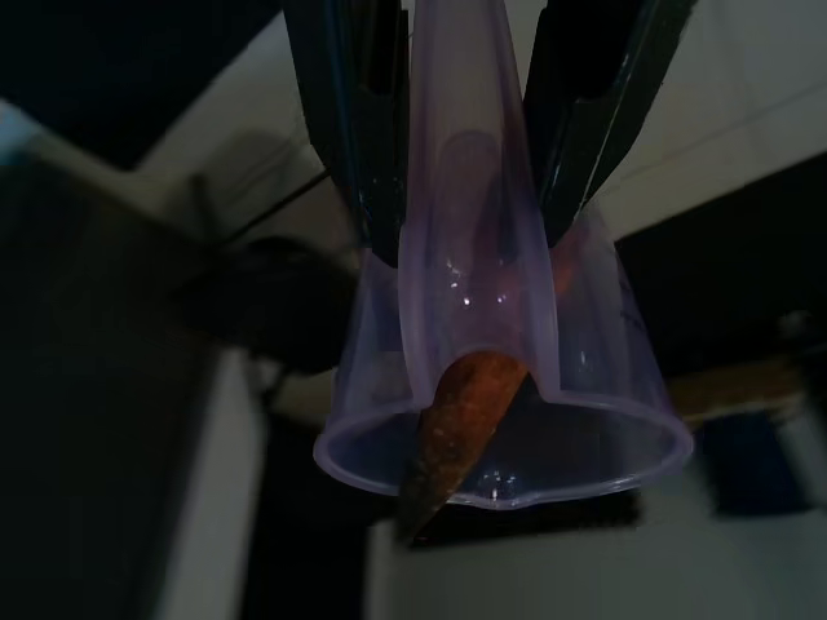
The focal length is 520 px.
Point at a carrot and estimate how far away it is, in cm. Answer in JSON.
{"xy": [455, 428], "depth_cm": 12.2}
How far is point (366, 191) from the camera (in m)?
0.078
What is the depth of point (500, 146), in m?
0.091
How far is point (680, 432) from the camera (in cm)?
10.5
